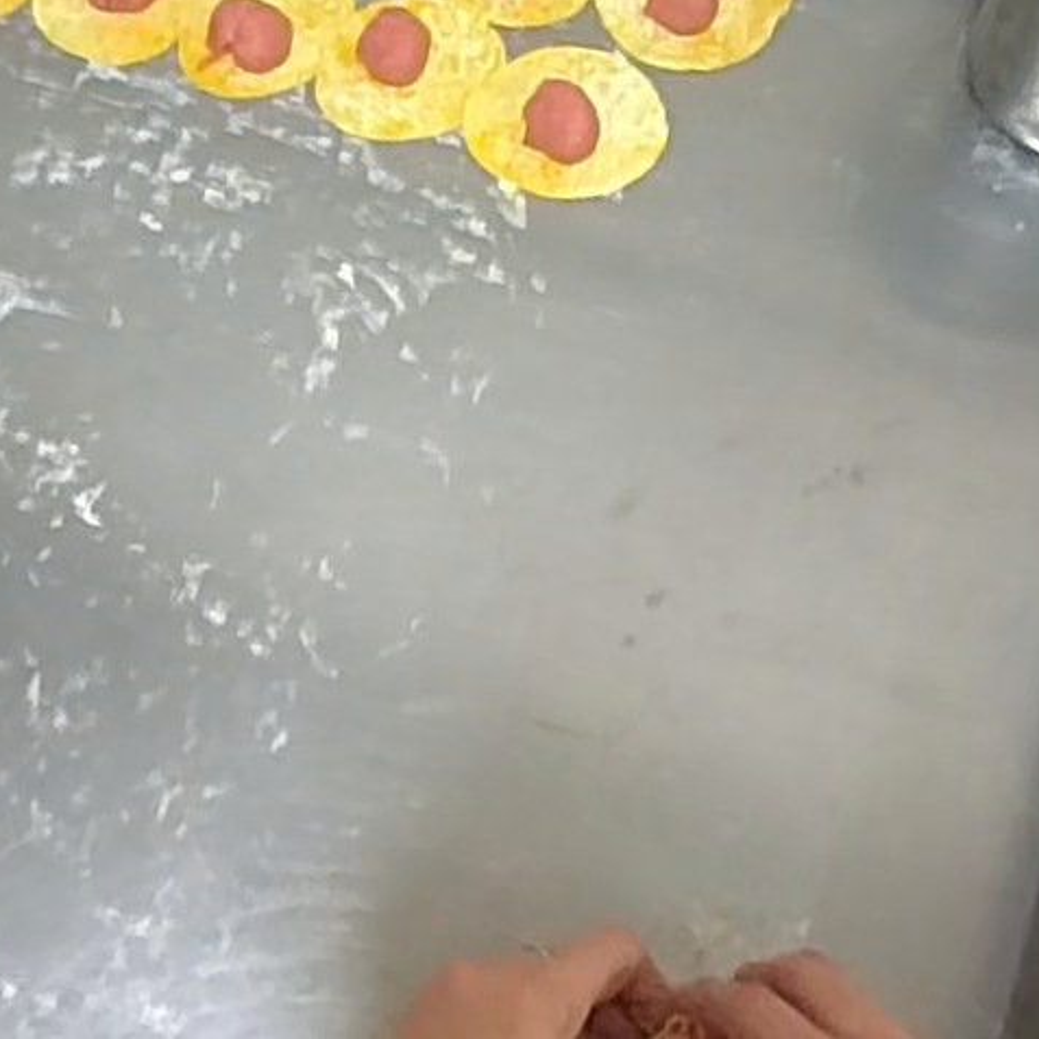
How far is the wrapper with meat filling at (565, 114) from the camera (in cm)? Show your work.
Edge pixels: (462, 124), (669, 124)
True size ~ 9.4 cm
Size in pixels = 669 - 462 = 207 px
Focal length ~ 1390 px
Depth = focal length * true size / size in pixels = 1390 * 9.4 / 207 = 63.1 cm
